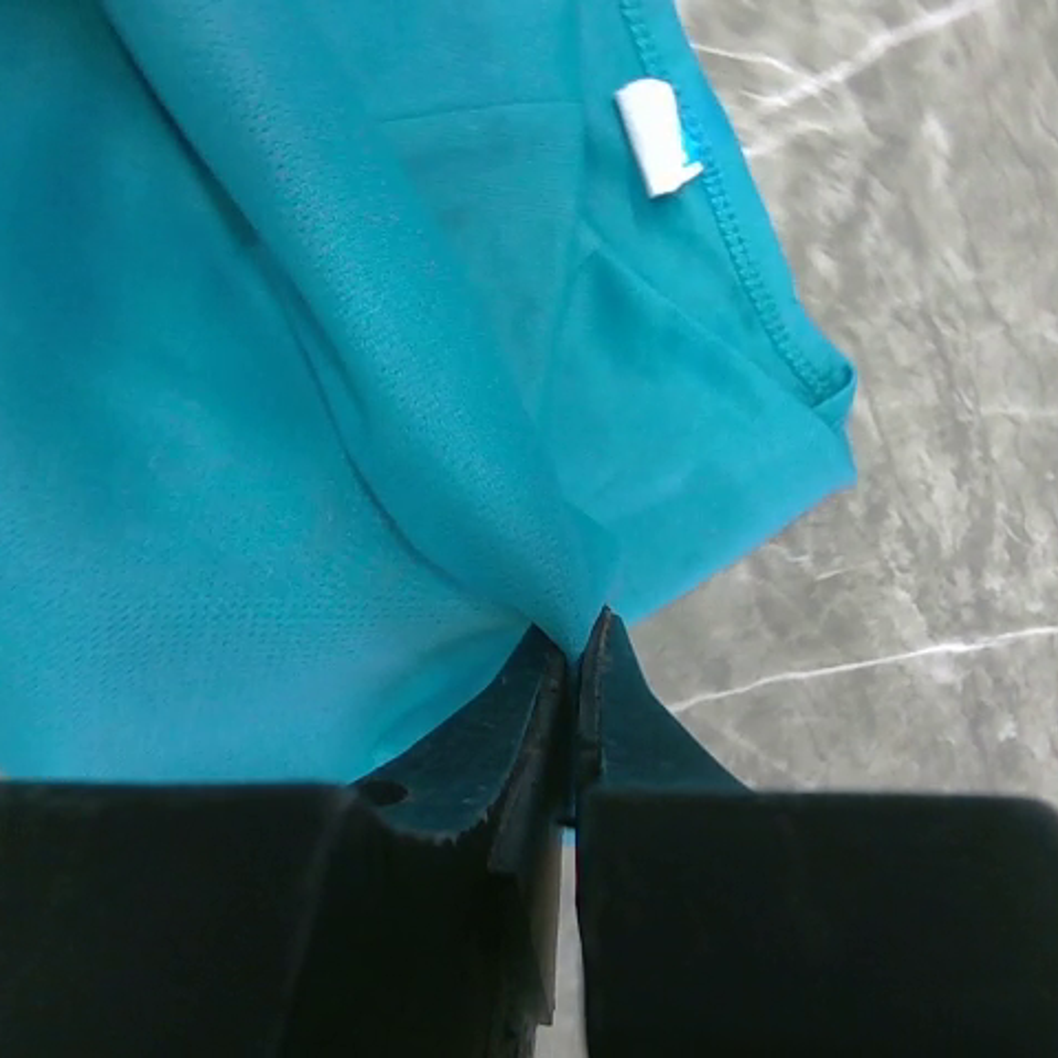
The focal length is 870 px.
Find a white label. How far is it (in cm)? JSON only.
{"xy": [655, 137], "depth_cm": 20.6}
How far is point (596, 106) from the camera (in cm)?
20.5
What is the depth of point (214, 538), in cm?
16.6
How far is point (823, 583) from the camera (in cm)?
26.1
